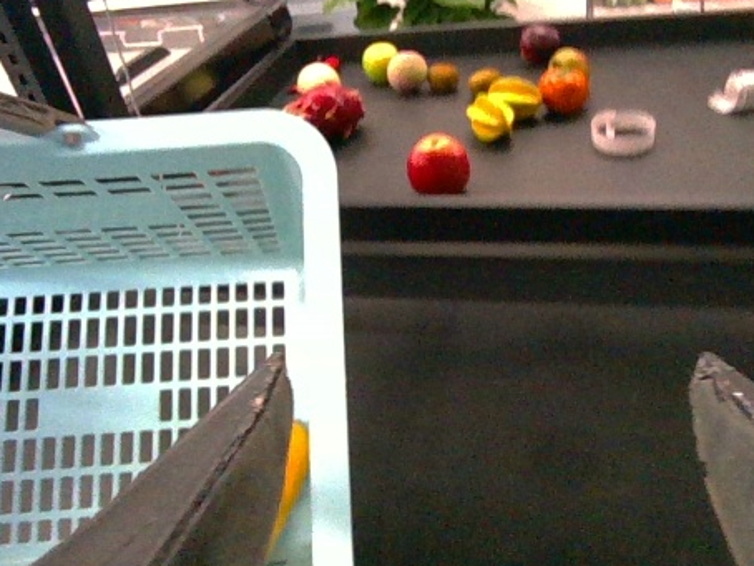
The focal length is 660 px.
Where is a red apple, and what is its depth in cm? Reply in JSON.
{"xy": [439, 165], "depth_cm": 96.4}
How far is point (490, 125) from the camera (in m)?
1.095
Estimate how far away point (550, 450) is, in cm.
59.5
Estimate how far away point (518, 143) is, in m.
1.103
